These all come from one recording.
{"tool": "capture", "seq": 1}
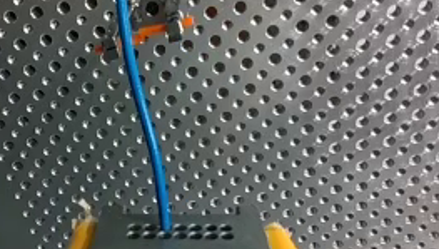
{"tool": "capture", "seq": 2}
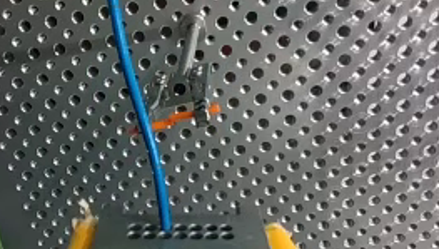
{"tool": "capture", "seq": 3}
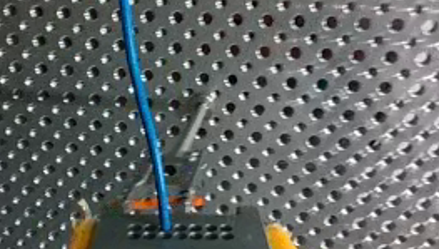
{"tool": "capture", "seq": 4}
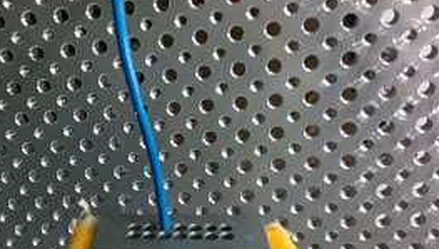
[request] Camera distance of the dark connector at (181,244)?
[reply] 11.1 centimeters
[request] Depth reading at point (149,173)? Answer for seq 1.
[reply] 41.4 centimeters
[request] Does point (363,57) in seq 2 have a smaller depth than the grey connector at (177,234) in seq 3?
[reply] no
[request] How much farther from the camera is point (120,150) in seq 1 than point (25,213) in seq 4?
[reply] 7.0 centimeters
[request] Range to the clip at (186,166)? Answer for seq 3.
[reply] 24.2 centimeters
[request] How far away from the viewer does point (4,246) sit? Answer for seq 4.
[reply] 34.4 centimeters
